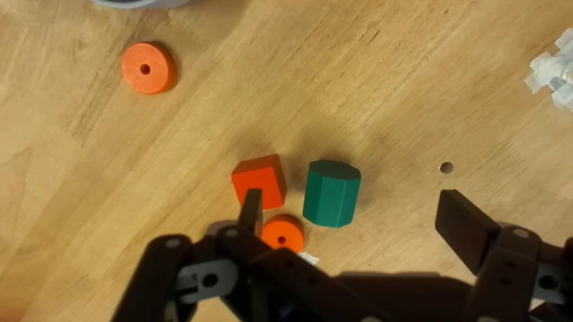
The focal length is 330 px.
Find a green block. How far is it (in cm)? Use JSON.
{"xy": [333, 181], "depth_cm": 22.0}
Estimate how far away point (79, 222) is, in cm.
29.6
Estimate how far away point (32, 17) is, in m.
0.24
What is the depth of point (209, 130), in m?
0.26
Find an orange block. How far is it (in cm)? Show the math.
Pixel: (257, 173)
Edges: (253, 158), (265, 209)
Size in the image = sqrt((265 - 253)^2 + (209 - 158)^2) = 52 px
Real size ≈ 4.0 cm
Distance from the camera = focal length * real size / size in the image = 330 * 4.0 / 52 = 25.4 cm
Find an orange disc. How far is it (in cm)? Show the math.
Pixel: (148, 66)
Edges: (122, 60), (174, 77)
Size in the image = sqrt((174 - 122)^2 + (77 - 60)^2) = 55 px
Real size ≈ 3.8 cm
Distance from the camera = focal length * real size / size in the image = 330 * 3.8 / 55 = 22.8 cm
